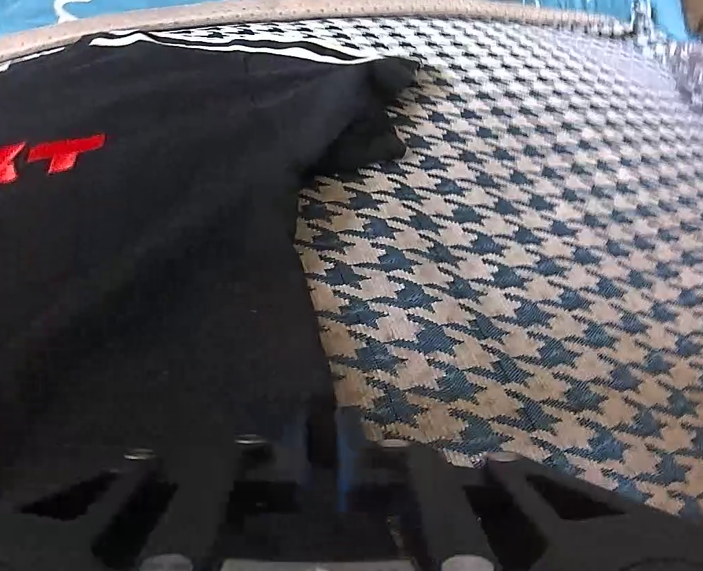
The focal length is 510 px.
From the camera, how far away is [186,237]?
0.21 meters

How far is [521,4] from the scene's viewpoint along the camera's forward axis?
0.50 metres

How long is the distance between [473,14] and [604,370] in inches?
16.56

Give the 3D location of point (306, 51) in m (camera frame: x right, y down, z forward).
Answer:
(-0.031, -0.170, 0.344)

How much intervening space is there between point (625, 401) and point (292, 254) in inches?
5.98

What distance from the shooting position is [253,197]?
229mm

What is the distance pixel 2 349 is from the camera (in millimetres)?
165

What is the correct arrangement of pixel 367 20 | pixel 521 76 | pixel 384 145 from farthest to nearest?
pixel 367 20
pixel 521 76
pixel 384 145

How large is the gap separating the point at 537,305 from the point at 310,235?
0.11m

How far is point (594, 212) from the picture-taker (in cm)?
26.8

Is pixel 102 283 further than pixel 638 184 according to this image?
No

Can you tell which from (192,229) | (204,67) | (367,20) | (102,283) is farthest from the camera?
(367,20)

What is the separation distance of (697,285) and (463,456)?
0.17m

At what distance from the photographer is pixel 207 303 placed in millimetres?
193

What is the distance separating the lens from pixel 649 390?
189mm

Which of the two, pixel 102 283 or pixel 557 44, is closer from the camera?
pixel 102 283

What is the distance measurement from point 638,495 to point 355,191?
0.627 feet

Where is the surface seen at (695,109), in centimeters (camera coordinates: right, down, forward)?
(34.2, -17.4, 40.2)

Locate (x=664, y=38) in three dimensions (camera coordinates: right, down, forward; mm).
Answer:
(430, -334, 542)

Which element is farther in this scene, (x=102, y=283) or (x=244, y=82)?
(x=244, y=82)

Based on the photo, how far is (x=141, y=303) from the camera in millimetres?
189

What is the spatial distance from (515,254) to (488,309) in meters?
0.04

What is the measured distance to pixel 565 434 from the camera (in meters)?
0.17
